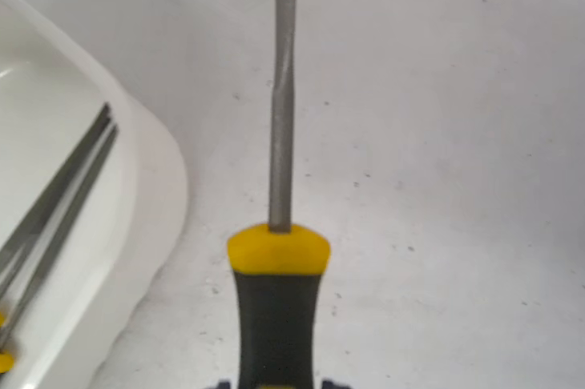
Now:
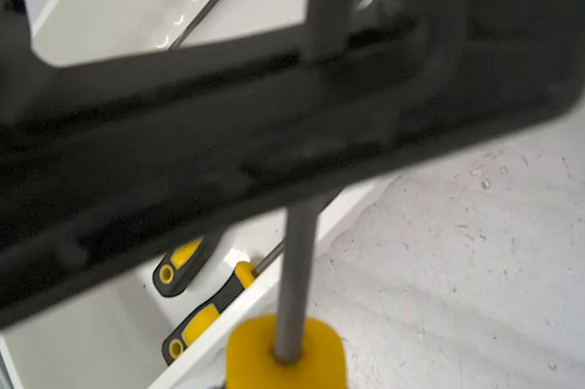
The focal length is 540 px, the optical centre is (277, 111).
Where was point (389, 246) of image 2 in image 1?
[148, 377]
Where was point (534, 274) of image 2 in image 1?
hidden
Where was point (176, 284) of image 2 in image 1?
out of view
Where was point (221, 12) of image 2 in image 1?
out of view
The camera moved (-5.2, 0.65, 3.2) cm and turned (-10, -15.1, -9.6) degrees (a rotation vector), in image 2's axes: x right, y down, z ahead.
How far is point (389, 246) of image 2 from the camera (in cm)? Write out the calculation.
Match in image 1: (148, 377)
Lens distortion: small, but non-square pixels can throw off triangulation
Estimated depth ≈ 22.5 cm
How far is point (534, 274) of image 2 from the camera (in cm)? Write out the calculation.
Match in image 1: hidden, so can't triangulate
Estimated depth ≈ 19.6 cm
